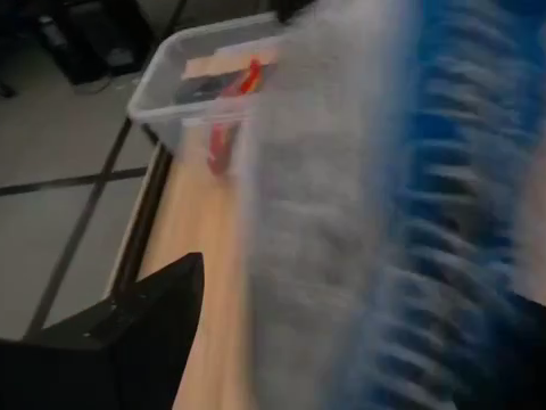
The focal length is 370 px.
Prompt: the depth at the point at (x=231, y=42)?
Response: The depth is 0.51 m.

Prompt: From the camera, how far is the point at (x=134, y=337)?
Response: Looks like 0.07 m.

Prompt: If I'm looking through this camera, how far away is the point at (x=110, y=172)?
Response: Its depth is about 2.09 m.

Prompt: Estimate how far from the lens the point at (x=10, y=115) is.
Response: That's 2.84 m.

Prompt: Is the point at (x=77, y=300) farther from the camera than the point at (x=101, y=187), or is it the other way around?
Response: The point at (x=101, y=187) is further.

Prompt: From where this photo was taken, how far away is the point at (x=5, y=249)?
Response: 1.92 m.

